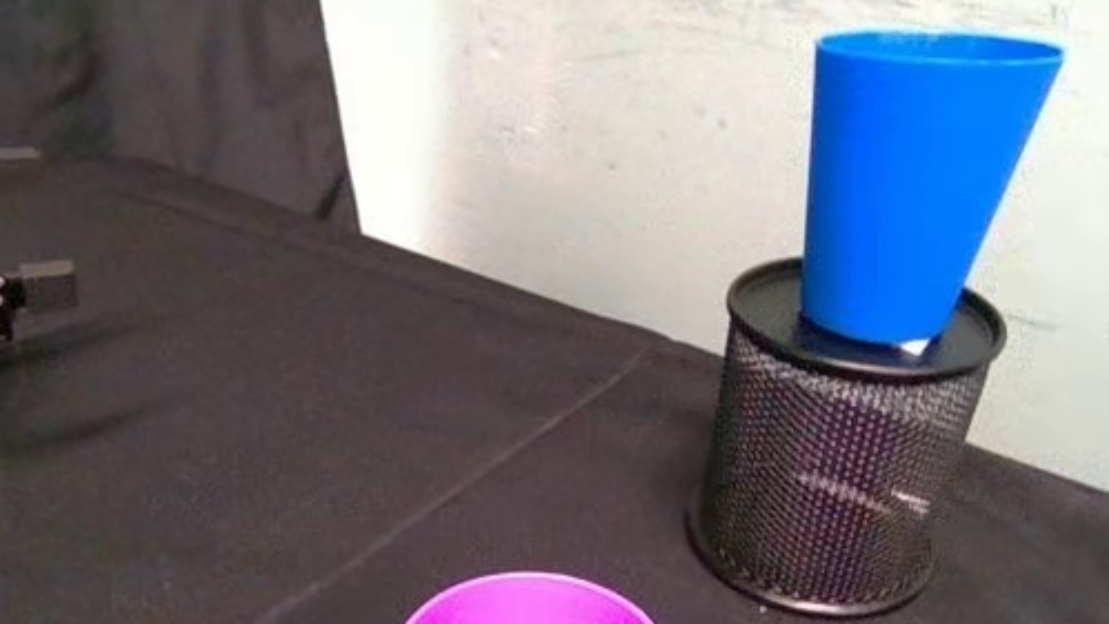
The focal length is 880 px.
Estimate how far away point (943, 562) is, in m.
0.320
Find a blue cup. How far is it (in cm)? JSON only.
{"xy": [921, 125], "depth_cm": 22.1}
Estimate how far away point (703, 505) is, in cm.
32.9
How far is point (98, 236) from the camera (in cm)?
62.8
